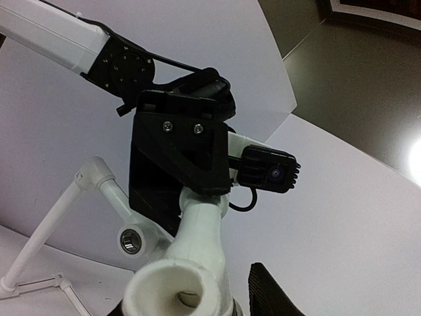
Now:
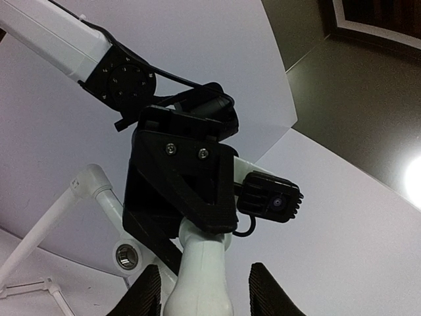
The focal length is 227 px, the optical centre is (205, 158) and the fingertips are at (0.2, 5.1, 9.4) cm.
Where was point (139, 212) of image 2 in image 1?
[143, 189]
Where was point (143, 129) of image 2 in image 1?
[141, 111]
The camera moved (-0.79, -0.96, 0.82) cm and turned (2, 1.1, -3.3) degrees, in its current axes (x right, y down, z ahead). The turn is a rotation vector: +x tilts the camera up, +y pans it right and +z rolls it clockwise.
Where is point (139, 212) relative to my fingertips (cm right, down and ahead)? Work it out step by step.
In image 1: (143, 189)
Lens distortion: small
With the camera's turn undone = (143, 189) rotated by (-2, -1.1, 3.3) degrees = (136, 194)
Disparity in y = 194 - 212 = -18 px
Pixels from centre = 194 - 158 = 36 px
Depth = (focal length * move down - pixels from centre * move ahead) / disparity = (227 * (-0.96) - 36 * 0.82) / (-18) = (-217.92 - 29.52) / (-18) = -247.44 / (-18) = 13.7 cm
Right of the camera ~ -4.3 cm
Down from the camera ~ 3.4 cm
Offset = (right, down, depth) - fingertips = (-4.3, 3.4, 13.7) - (0.2, 5.1, 9.4) = (-4.5, -1.7, 4.3) cm
Would closing now pinch that exact spot? no
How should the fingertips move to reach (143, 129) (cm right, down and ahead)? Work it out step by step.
In image 1: (141, 111)
Lens distortion: too large to triangulate
Depth ~ 15.1 cm
Right of the camera ~ -4.3 cm
Down from the camera ~ -2.0 cm
Offset = (right, down, depth) - fingertips = (-4.3, -2.0, 15.1) - (0.2, 5.1, 9.4) = (-4.5, -7.1, 5.7) cm
Would closing now pinch that exact spot? no
